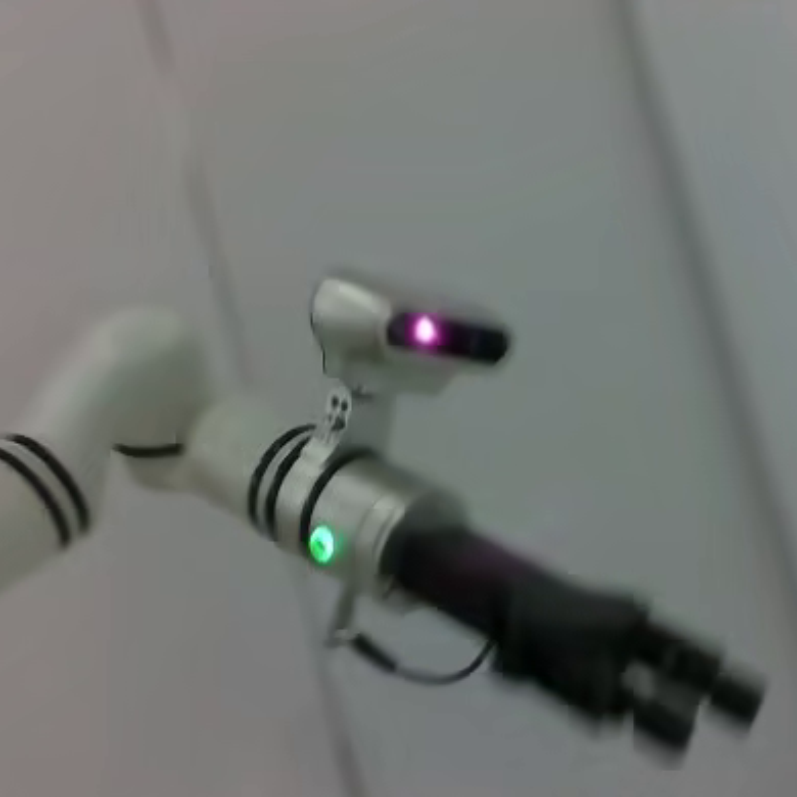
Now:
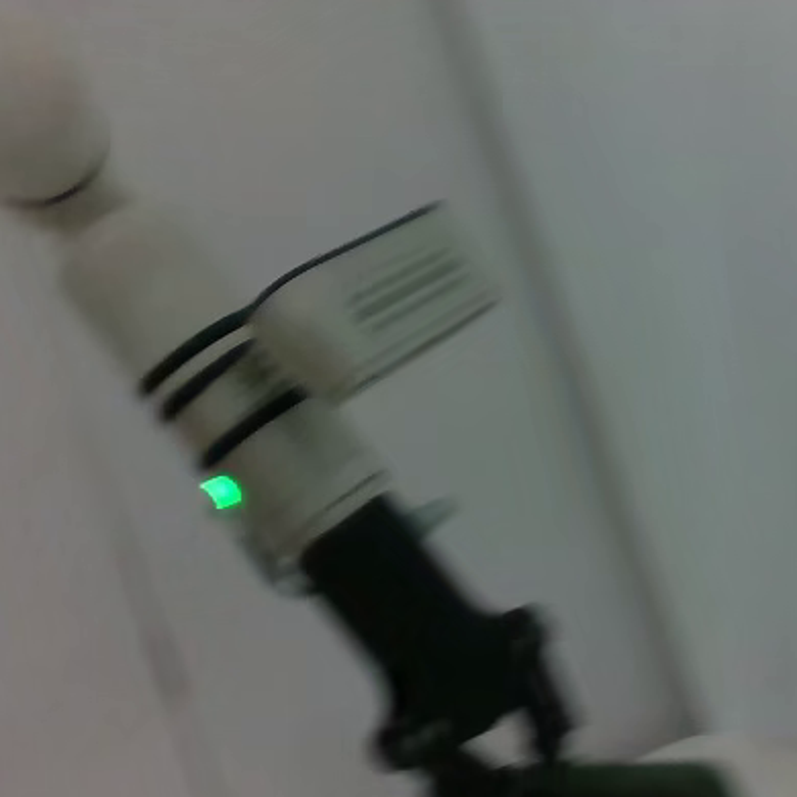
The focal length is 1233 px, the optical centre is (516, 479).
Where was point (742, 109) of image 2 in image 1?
out of view
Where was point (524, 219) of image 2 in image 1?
[698, 336]
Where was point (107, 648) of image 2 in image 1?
[300, 756]
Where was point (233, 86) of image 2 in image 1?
[424, 220]
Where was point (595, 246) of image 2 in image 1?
[772, 359]
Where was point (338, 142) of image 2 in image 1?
[519, 267]
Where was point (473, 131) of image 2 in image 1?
[647, 254]
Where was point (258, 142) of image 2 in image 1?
[446, 270]
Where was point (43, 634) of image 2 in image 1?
[242, 741]
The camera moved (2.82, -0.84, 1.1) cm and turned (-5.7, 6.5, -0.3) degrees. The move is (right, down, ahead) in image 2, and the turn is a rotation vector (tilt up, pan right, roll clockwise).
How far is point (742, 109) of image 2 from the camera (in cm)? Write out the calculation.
In image 1: out of view, so can't triangulate
Depth by eye ≈ 72.8 cm
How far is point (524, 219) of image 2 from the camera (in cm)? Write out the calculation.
In image 1: (698, 336)
Lens distortion: small
Without the rotation = (698, 336) rotated by (5.7, -6.5, 0.3) degrees = (560, 212)
Shift in x = 560 − 524 = 36 px
Pixels from centre = 560 − 516 = 44 px
Depth = (focal length × move right − pixels from centre × move ahead) ÷ shift = (1233 × 2.82 − 44 × 1.1) ÷ 36 = (3477.06 − 48.4) ÷ 36 = 3428.66 ÷ 36 = 95.2 cm
